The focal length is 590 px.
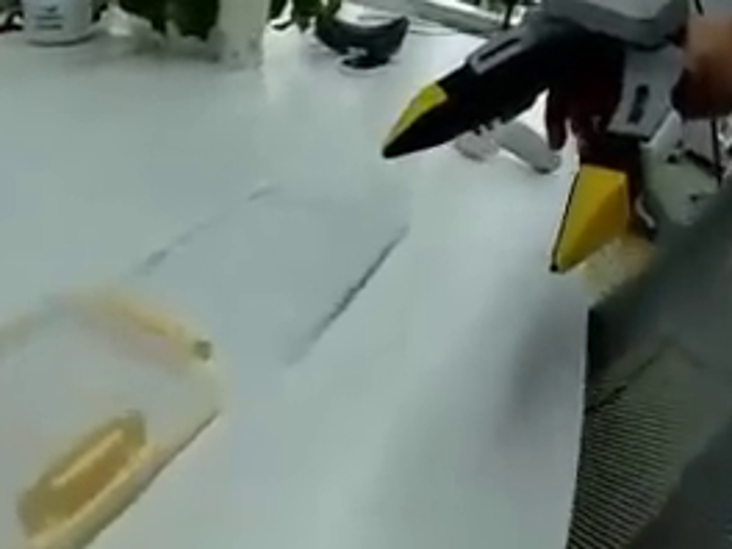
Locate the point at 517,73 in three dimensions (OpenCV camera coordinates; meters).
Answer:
(0.087, -0.109, 0.304)

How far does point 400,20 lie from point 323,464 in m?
0.971

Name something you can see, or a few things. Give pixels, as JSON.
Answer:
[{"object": "clear plastic container", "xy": [12, 461]}]

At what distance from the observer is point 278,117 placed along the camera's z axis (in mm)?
614

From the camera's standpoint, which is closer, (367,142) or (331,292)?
(331,292)

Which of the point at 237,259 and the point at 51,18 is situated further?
the point at 51,18

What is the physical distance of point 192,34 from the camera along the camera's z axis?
78.9 centimetres

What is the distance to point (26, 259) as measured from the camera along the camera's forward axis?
305 mm

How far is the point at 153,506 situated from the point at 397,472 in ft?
0.337

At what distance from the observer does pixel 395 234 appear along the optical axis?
0.434 m

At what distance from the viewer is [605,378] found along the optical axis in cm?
35.5

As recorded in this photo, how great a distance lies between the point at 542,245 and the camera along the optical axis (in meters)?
0.482

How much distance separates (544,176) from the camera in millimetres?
654

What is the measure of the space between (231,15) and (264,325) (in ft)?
2.003

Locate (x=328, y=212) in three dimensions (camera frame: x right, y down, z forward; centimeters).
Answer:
(-2.7, -4.6, 43.9)

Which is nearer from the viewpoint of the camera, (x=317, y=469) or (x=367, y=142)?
(x=317, y=469)

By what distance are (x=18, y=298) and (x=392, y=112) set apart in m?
0.547

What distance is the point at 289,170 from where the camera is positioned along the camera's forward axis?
1.614ft
